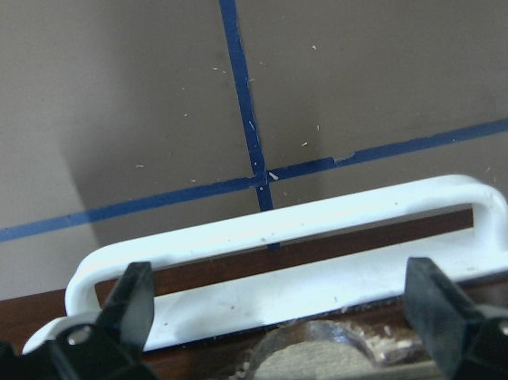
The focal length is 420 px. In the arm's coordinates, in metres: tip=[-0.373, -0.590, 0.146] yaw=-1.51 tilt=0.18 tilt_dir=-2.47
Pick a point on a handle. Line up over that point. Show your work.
Handle: pixel (172, 248)
Where the gripper would land: (248, 145)
Gap right in the picture ≈ -0.040 m
Gap up in the picture ≈ 0.005 m, after correcting for the viewing angle (in raw pixels, the point is below the landing spot)
Picture right, in the arm's axes = (cos(yaw), sin(yaw)) = (cos(-1.51), sin(-1.51)) = (0.061, -0.998)
Picture up, in the arm's axes = (-sin(yaw), cos(yaw)) = (0.998, 0.061)
Move = gap right × picture right + gap up × picture up = -0.040 × (0.061, -0.998) + 0.005 × (0.998, 0.061) = (0.003, 0.040) m
New position = tip + move = (-0.373, -0.590) + (0.003, 0.040) = (-0.370, -0.550) m
Distance to move = √(0.003² + 0.040²) = 0.040 m
Lined up before moving (within 0.02 m)? 0.040 ≥ 0.02, so no
